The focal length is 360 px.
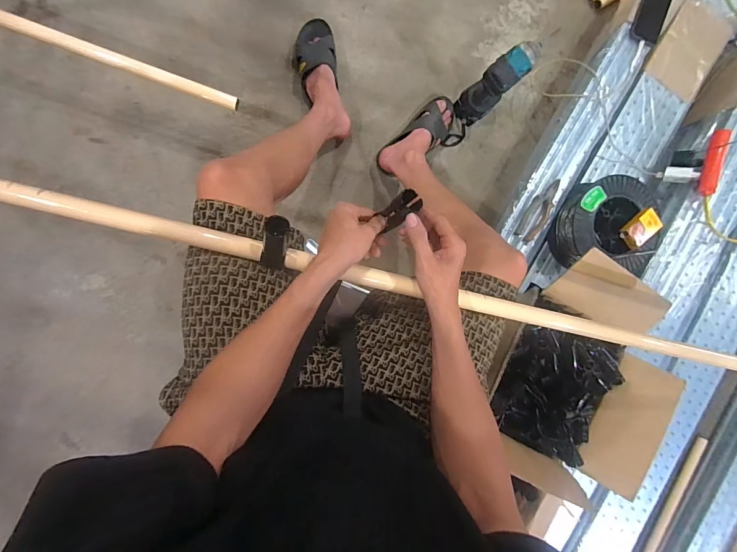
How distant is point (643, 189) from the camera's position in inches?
33.63

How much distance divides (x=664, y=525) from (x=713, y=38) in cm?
139.5

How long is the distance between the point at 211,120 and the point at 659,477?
156.4cm

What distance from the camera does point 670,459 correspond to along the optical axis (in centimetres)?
101.8

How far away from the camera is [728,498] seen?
1.061 metres

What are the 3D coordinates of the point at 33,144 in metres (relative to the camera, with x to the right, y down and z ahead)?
(-0.757, -0.296, 0.833)

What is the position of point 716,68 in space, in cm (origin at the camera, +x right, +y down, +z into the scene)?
(99.3, -59.1, 100.6)

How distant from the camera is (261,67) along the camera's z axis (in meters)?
0.907

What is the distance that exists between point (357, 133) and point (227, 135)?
1.060 feet

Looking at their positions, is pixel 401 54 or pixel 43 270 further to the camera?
pixel 401 54

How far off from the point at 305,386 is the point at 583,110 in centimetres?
89.3

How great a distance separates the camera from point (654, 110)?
0.951 metres

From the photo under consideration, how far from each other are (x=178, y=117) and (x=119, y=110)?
0.123 meters

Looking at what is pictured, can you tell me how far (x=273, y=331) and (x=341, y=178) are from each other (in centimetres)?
62.9

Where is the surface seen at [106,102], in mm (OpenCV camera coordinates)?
(-600, -396, 839)

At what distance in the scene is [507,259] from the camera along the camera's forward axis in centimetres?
58.8

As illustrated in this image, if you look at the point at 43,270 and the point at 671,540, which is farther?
the point at 671,540

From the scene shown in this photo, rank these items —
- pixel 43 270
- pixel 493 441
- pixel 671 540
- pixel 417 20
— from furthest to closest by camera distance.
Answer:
pixel 671 540, pixel 417 20, pixel 43 270, pixel 493 441

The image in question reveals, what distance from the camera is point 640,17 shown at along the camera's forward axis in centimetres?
86.2

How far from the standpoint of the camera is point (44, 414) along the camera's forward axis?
844 mm

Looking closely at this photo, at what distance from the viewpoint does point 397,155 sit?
33.99 inches

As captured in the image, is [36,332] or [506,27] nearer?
[36,332]

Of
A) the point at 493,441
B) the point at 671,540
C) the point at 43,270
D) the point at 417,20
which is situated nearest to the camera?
the point at 493,441
